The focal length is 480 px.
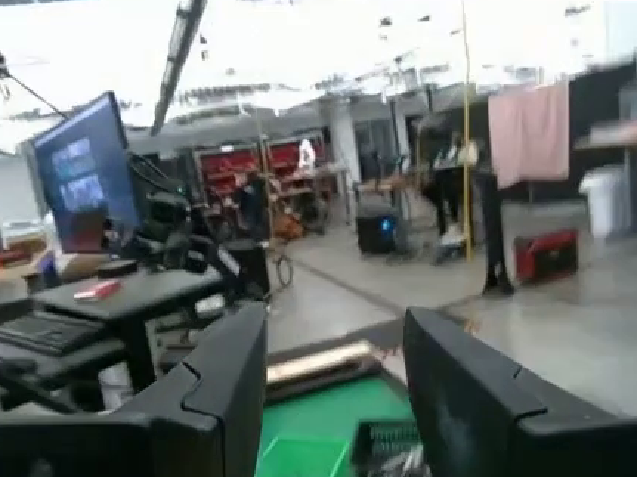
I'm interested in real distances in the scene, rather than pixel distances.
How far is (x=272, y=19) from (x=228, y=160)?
4.578 feet

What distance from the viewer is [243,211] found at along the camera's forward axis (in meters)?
4.462

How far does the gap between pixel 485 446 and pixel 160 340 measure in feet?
3.024

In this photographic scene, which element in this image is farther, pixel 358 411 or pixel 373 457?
pixel 358 411

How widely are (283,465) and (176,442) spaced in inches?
26.99

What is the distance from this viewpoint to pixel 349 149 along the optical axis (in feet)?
16.489

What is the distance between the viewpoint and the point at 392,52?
4.835 metres

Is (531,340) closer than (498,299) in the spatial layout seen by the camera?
Yes

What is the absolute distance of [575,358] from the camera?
2.356m

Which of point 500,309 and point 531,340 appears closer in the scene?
point 531,340

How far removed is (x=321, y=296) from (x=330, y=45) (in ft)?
8.729

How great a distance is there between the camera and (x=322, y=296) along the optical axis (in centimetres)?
341.4

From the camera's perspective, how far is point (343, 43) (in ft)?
15.554

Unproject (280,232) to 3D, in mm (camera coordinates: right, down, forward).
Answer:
(-413, -61, 5053)

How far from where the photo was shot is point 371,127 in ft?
16.413

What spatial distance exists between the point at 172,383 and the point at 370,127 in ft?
16.725

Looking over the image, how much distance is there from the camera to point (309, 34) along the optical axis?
15.278 feet

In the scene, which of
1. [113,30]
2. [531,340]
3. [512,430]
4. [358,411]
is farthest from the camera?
[113,30]

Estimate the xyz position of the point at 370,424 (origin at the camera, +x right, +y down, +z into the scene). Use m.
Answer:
(0.075, 0.275, 0.705)

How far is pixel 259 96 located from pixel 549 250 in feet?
9.689

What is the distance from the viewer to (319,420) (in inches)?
31.04

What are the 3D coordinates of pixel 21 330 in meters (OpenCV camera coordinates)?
(-0.656, 0.202, 1.010)

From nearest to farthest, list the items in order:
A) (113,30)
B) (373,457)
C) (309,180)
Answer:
1. (373,457)
2. (113,30)
3. (309,180)
